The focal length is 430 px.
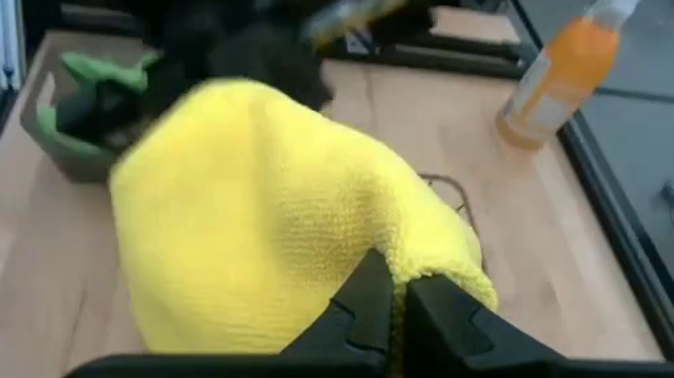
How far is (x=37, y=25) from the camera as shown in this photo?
0.525m

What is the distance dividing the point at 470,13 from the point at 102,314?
2.360 feet

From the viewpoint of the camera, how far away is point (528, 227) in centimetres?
52.5

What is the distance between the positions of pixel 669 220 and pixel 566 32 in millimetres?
1636

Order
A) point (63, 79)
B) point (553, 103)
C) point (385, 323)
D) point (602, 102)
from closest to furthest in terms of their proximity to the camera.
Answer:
point (385, 323) < point (63, 79) < point (553, 103) < point (602, 102)

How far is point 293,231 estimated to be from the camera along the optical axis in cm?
11.7

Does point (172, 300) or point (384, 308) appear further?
point (172, 300)

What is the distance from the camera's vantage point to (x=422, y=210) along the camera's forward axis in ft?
0.334

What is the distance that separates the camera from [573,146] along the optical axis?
1.984ft

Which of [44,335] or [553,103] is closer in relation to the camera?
[44,335]

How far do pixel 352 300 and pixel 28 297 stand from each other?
409mm

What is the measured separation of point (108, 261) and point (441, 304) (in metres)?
0.407

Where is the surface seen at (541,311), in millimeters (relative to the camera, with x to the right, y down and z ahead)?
(228, 137, 463)

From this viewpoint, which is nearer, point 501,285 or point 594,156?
point 501,285

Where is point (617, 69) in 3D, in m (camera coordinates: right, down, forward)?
(1.522, -0.651, 2.231)

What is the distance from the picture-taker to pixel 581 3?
2544 mm

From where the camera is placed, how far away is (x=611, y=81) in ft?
7.068

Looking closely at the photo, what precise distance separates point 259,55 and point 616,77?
2581 millimetres

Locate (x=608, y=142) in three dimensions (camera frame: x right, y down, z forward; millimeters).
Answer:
(1238, -210, 1879)

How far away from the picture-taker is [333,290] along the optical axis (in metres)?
0.113

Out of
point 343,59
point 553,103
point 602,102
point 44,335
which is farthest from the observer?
point 602,102

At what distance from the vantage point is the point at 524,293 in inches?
18.60

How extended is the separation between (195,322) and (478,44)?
691mm
